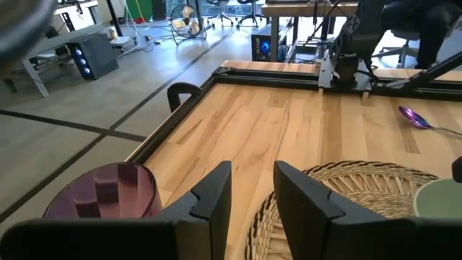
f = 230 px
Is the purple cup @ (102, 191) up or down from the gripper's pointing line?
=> down
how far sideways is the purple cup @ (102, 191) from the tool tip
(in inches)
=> left 5.5 inches
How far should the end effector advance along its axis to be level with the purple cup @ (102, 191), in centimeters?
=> 9.8 centimeters
